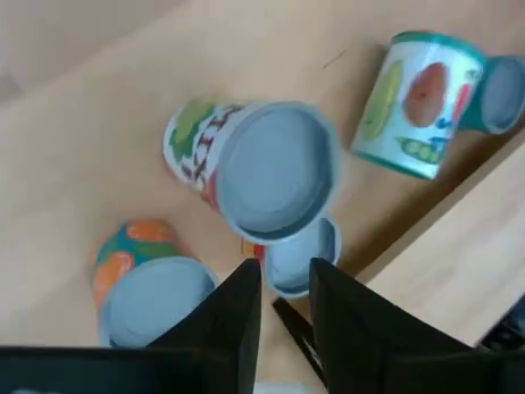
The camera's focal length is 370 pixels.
Operator: Estimate the can seen at x=431, y=72's real width, not how big it looks in the image. Use metres. Answer in a sentence.
Robot: In reality, the can seen at x=431, y=72 is 0.059 m wide.
Operator: How long is the can seen at x=431, y=72, measured along its longest visible side (metres)? Answer in a sentence.
Robot: In real life, the can seen at x=431, y=72 is about 0.088 m long.
